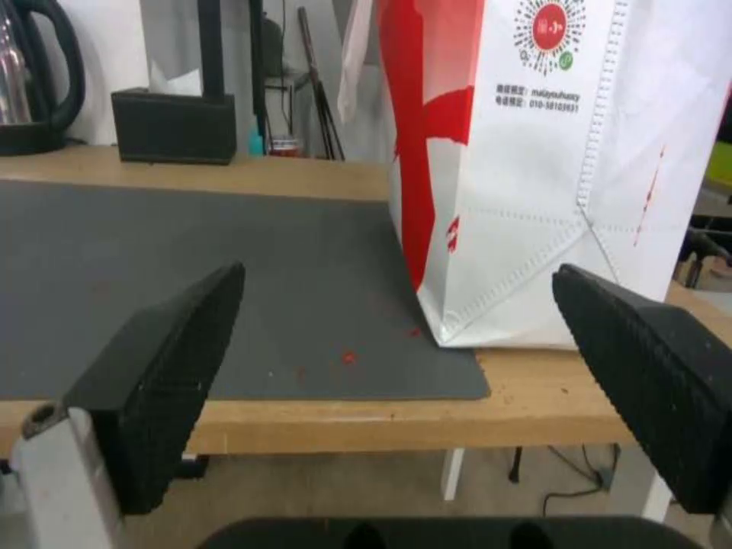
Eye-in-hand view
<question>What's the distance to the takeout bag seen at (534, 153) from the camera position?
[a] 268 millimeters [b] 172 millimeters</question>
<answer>[a] 268 millimeters</answer>
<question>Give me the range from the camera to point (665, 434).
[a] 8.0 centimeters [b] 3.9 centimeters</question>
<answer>[a] 8.0 centimeters</answer>
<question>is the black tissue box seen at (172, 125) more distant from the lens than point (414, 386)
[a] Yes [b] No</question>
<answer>[a] Yes</answer>
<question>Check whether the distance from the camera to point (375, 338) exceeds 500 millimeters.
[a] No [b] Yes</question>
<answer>[a] No</answer>
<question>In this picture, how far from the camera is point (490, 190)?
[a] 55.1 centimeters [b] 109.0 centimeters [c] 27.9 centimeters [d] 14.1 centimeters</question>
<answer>[c] 27.9 centimeters</answer>
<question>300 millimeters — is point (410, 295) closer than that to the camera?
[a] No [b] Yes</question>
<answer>[a] No</answer>
